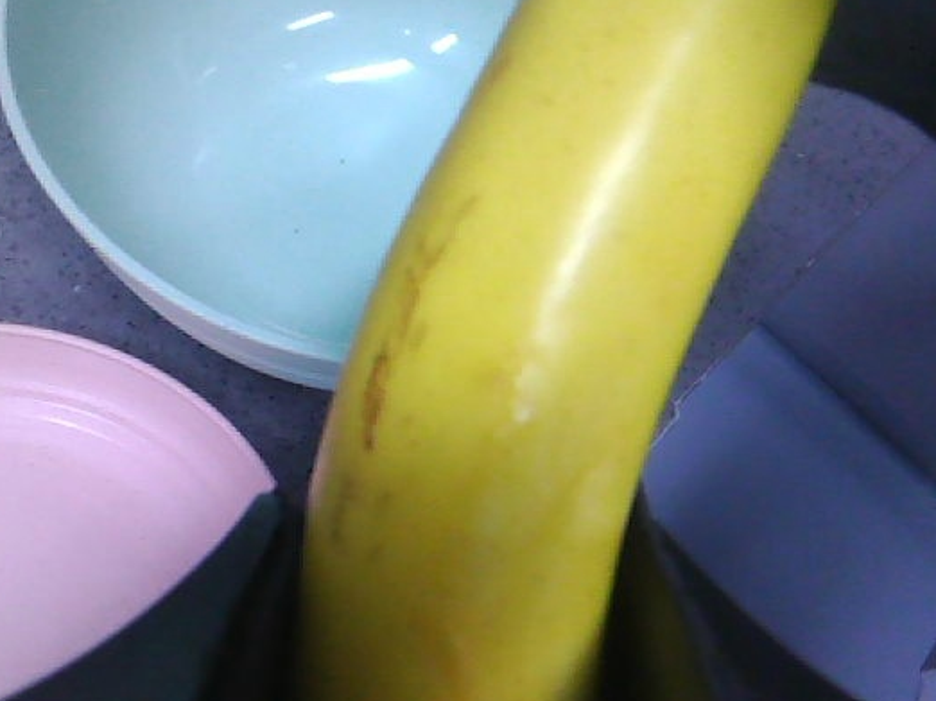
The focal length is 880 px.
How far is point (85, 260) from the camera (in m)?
0.296
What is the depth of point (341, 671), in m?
0.100
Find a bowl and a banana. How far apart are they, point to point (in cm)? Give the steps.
Bowl: at (235, 137), depth ≈ 31.0 cm
Banana: at (578, 212), depth ≈ 9.6 cm
Difference across the image ≈ 11.3 cm
Depth difference = 31.0 − 9.6 = 21.4 cm
Straight-line distance = √(difference across the image² + depth difference²) = √(11.3² + 21.4²) = 24.2 cm
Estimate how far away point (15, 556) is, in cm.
25.2
